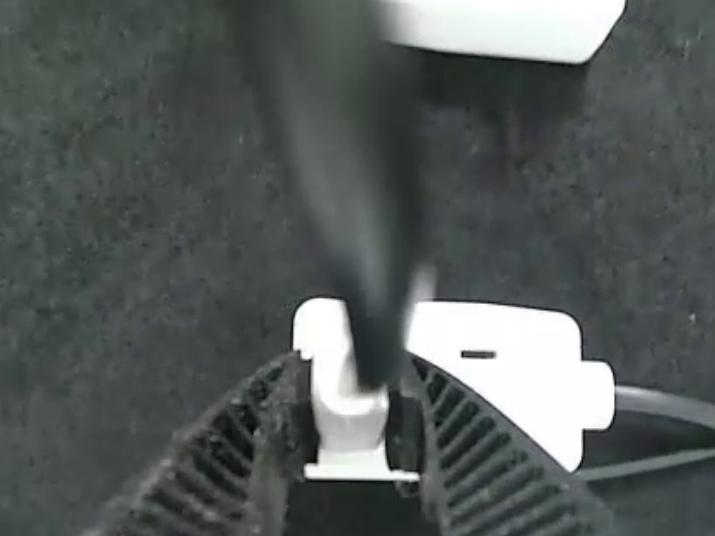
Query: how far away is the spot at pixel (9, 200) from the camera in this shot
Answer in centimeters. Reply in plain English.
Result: 14.8 cm from the camera.
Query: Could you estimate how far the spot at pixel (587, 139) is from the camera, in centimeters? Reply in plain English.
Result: The spot at pixel (587, 139) sits about 15.7 cm away.
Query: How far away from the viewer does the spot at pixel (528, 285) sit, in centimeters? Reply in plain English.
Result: Its depth is about 15.1 cm.
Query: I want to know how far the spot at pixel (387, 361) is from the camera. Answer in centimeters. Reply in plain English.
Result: Close to 12.1 cm.
